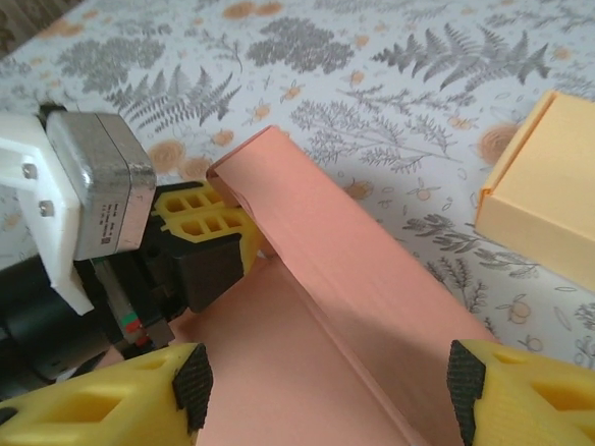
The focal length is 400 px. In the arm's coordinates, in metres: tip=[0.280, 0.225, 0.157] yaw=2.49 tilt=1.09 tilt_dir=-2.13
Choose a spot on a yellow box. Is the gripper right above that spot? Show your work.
Yellow box: at (562, 201)
Going straight down, the gripper lands at: (377, 437)
Gap right in the image ≈ 0.116 m
Gap up in the image ≈ 0.106 m
Image right, in the arm's axes = (cos(yaw), sin(yaw)) = (cos(2.49), sin(2.49)) = (-0.795, 0.606)
Image up, in the arm's axes = (-sin(yaw), cos(yaw)) = (-0.606, -0.795)
Move = gap right · image right + gap up · image up = 0.116 · (-0.795, 0.606) + 0.106 · (-0.606, -0.795) = (-0.156, -0.014) m
New position = tip + move = (0.280, 0.225) + (-0.156, -0.014) = (0.124, 0.211) m
Distance to move = √((-0.156)² + (-0.014)²) = 0.157 m
Lined up (within 0.02 m)? 0.157 ≥ 0.02, so no
